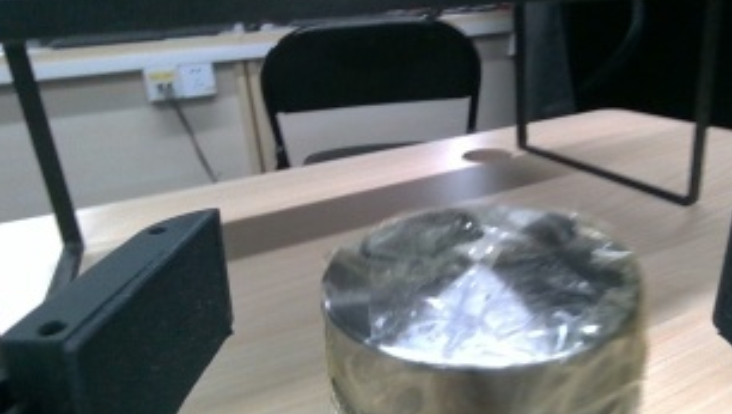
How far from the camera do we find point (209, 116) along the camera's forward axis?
1.508 meters

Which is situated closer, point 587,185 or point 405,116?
point 587,185

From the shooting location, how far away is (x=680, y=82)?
1.314 metres

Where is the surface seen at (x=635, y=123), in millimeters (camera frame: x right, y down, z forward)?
(346, -107, 635)

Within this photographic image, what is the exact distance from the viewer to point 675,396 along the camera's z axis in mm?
210

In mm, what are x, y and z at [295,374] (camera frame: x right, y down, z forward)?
(-34, 82, 262)

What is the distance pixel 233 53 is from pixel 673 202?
1.300 meters

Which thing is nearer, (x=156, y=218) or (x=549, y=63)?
(x=156, y=218)

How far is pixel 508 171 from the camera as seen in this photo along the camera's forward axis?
1.713ft

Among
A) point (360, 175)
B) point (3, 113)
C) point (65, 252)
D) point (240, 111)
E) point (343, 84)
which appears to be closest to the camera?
point (65, 252)

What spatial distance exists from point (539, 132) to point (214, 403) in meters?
0.515

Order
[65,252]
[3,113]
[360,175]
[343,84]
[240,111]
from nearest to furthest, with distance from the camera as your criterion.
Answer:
[65,252]
[360,175]
[343,84]
[3,113]
[240,111]

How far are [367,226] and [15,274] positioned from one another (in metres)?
0.264

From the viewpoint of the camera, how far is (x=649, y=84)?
1387 mm

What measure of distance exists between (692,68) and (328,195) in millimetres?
1221

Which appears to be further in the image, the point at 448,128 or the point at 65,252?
the point at 448,128

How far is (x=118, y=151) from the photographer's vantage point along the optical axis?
4.702 feet

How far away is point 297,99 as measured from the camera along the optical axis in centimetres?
102.6

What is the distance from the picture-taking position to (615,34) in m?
1.414

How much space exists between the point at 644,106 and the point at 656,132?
38.31 inches

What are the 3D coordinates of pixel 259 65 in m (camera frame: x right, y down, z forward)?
(-0.299, -0.403, 1.511)

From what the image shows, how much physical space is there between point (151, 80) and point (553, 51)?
3.588 feet

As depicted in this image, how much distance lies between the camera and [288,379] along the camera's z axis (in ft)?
0.851
